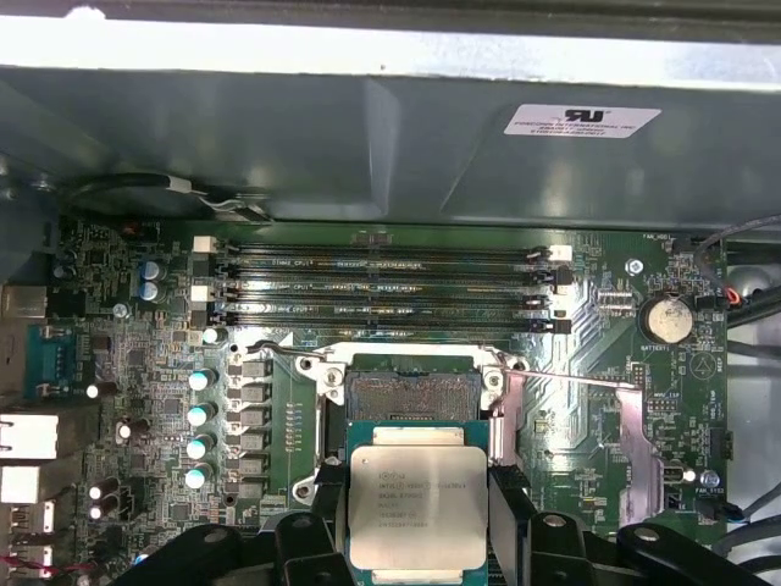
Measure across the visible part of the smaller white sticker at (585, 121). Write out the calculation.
Real size ≈ 3.0 cm
Edge pixels: (512, 119), (646, 123)
Size in pixels = √((646 − 512)² + (123 − 119)²) = 134 px
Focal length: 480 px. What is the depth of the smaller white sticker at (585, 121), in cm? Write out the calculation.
Depth = focal length × real size / size in pixels = 480 × 3.0 / 134 = 10.7 cm
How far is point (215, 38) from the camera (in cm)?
6.7
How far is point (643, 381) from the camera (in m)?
0.218
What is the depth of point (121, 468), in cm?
21.2
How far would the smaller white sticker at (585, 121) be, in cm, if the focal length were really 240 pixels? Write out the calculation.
Depth = focal length × real size / size in pixels = 240 × 3.0 / 134 = 5.4 cm
